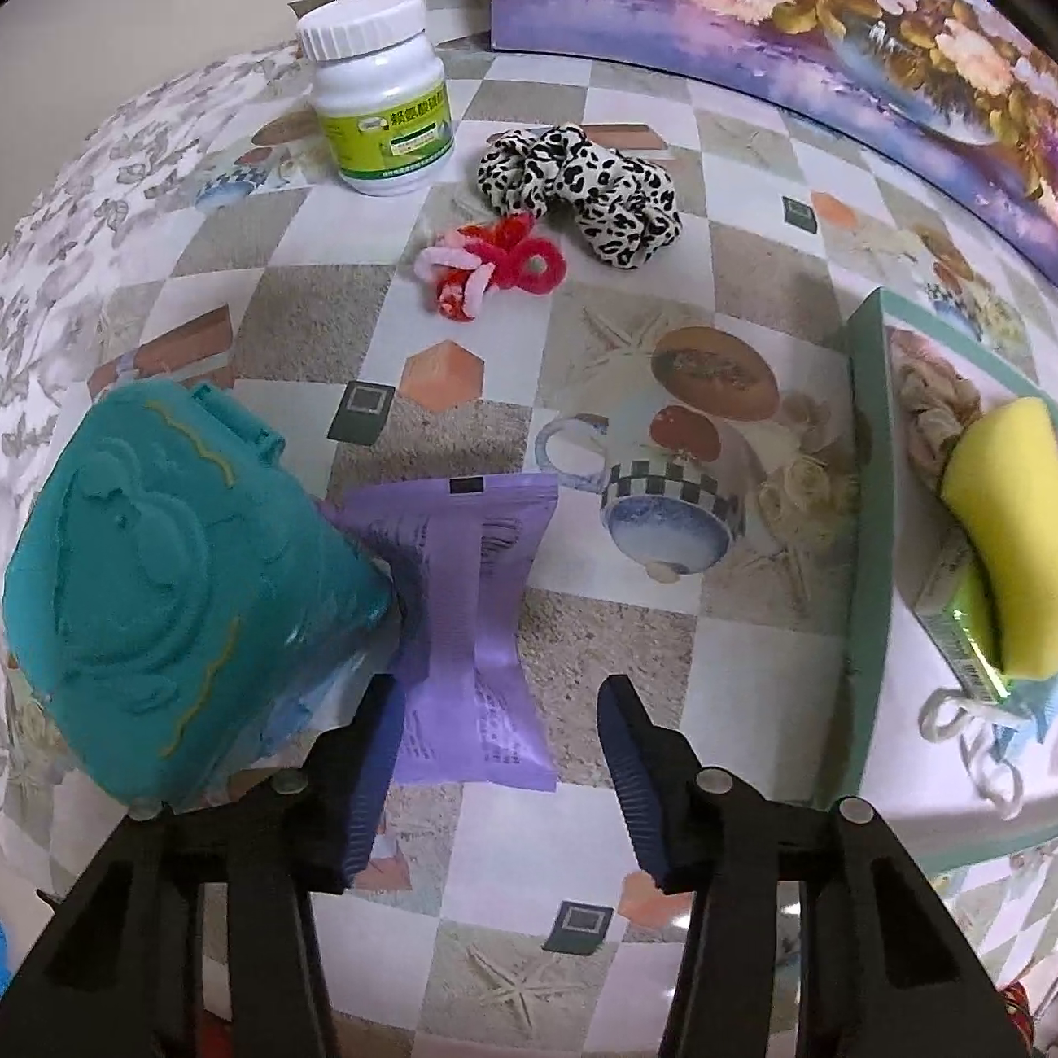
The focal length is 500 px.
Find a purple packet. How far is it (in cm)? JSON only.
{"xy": [474, 587], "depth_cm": 12.3}
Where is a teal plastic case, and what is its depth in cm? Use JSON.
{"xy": [173, 587], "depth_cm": 7.5}
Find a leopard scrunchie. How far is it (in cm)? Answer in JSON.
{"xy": [580, 184], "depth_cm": 15.3}
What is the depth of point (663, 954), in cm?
13.7
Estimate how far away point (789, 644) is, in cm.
15.4
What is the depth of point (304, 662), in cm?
9.7
